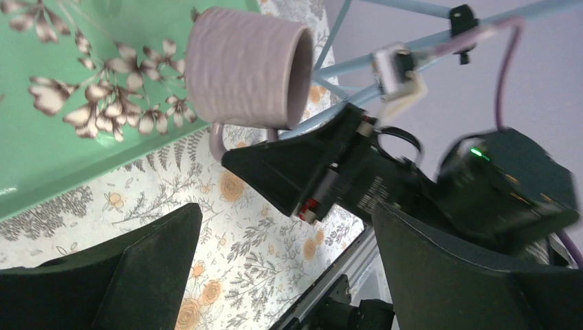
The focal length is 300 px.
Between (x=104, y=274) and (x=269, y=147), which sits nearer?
(x=104, y=274)

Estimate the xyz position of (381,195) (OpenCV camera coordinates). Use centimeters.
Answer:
(6.8, 2.1, 22.8)

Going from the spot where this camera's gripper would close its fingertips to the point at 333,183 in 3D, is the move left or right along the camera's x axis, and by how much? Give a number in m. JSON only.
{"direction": "right", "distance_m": 0.033}

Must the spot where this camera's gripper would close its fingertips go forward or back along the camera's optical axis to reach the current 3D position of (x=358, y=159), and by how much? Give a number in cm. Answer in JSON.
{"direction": "forward", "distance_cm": 6.8}

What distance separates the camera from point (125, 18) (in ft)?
1.007

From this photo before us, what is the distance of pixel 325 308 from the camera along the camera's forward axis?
552 millimetres

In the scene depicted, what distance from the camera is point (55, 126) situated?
256mm

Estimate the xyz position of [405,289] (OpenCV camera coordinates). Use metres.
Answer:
(0.042, 0.045, 0.109)

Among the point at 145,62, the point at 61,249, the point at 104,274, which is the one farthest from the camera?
the point at 145,62

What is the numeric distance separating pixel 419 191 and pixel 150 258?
198 millimetres

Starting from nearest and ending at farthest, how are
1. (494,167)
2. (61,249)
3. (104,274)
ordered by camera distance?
(104,274), (494,167), (61,249)

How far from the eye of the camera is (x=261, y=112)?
0.225m

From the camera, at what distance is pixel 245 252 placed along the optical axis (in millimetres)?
430

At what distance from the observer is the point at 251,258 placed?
17.28 inches

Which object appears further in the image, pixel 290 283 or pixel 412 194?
pixel 290 283

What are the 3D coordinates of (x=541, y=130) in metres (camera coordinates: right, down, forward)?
(0.456, -0.068, 0.536)

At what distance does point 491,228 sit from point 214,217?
0.308m

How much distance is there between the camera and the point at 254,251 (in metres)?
0.443

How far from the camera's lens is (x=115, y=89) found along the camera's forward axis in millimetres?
296

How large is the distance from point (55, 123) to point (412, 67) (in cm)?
30.2

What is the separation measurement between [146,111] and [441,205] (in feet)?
0.988

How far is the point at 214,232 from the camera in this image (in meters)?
0.388

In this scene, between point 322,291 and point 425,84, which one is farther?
point 425,84

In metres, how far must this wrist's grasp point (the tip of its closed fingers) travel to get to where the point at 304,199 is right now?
0.087

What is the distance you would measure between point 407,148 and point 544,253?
48.2 centimetres

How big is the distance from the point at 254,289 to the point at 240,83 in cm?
33.1

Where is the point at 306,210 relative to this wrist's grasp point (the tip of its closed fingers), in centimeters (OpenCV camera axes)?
(1.3, 1.5, 8.7)
